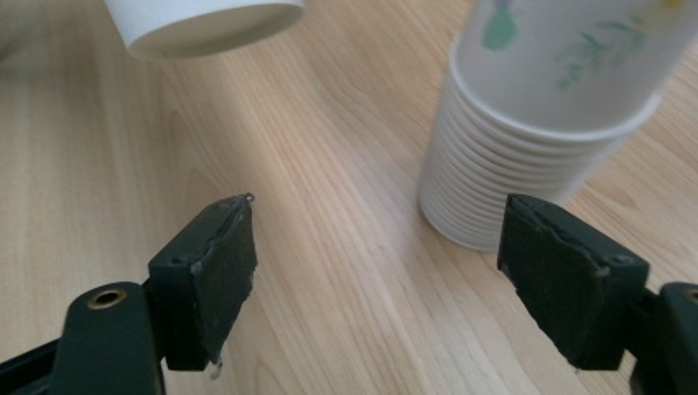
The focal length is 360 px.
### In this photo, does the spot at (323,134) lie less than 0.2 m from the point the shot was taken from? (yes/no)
No

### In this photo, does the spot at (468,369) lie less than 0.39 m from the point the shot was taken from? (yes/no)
Yes

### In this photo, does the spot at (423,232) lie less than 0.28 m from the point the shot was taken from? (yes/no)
Yes

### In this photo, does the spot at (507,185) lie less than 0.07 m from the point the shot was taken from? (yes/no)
No

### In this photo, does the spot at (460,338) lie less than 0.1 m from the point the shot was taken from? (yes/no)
No

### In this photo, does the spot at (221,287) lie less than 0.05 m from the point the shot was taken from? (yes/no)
No

